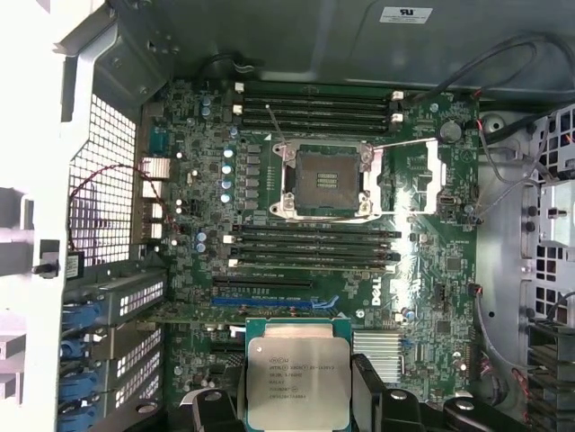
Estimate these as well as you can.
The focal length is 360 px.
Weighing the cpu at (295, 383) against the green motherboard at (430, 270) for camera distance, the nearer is the cpu.
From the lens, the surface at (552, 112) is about 0.336 metres away.
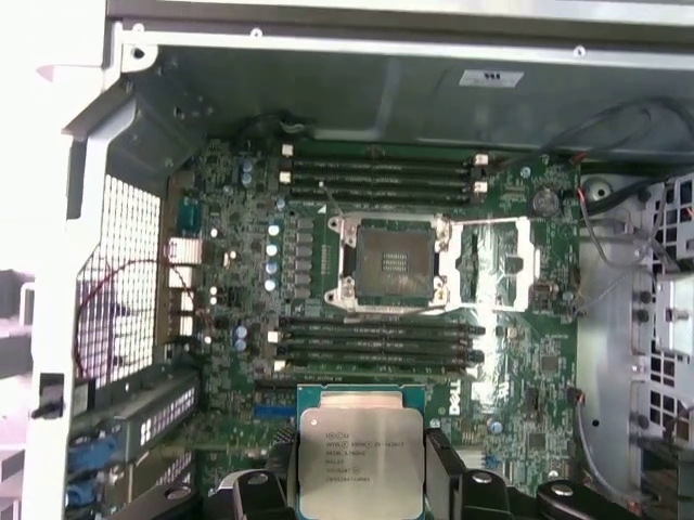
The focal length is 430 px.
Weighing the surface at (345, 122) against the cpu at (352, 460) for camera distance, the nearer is the cpu at (352, 460).
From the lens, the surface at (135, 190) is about 0.254 metres away.
